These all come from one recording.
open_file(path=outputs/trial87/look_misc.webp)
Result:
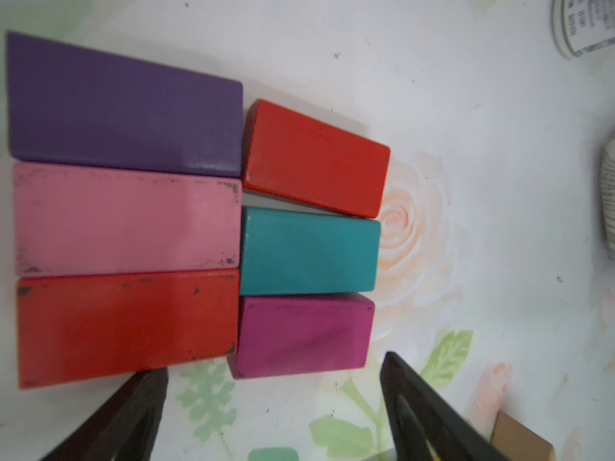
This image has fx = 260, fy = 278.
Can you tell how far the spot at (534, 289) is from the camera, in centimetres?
20.9 cm.

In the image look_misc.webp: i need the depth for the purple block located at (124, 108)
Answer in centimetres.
6.5 cm.

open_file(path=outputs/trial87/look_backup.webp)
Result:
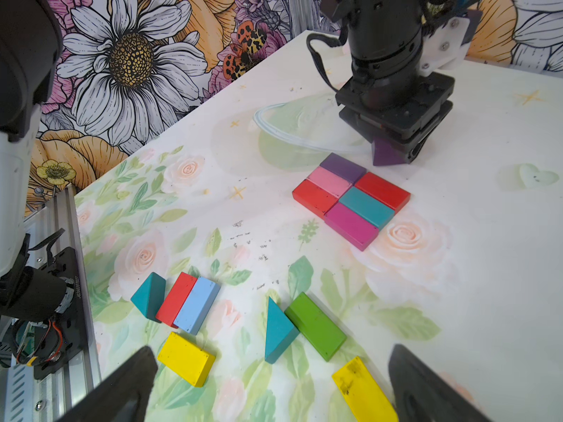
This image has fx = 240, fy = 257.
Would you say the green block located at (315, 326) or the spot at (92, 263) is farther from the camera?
The spot at (92, 263).

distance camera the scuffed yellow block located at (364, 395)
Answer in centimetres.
19.5 cm.

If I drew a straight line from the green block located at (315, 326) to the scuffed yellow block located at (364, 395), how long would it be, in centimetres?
6.3 cm.

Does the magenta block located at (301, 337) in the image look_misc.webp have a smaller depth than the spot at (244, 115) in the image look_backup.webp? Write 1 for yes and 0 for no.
1

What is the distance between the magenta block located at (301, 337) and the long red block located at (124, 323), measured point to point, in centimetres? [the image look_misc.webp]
6.3 cm.

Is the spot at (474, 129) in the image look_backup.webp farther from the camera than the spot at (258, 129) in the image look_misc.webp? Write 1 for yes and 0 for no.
1

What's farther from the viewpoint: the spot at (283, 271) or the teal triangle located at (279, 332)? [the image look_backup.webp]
The spot at (283, 271).

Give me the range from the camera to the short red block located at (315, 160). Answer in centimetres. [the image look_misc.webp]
9.9 cm.

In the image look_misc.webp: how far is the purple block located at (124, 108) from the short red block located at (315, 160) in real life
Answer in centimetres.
6.4 cm.

